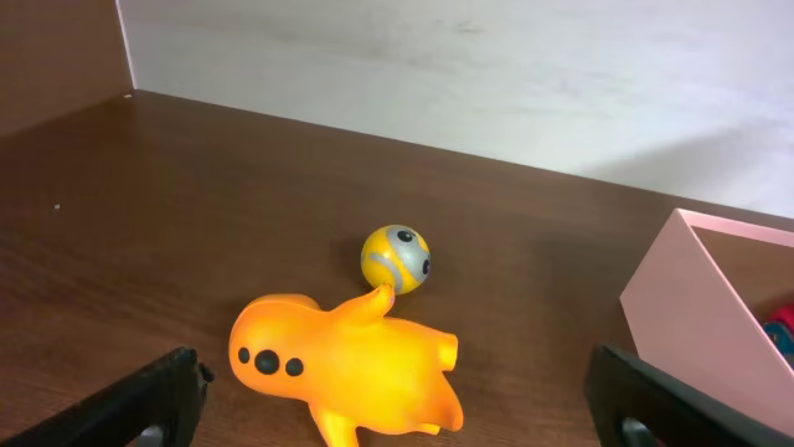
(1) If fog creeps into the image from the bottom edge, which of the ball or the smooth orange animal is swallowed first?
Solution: the smooth orange animal
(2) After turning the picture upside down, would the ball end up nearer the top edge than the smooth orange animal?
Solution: no
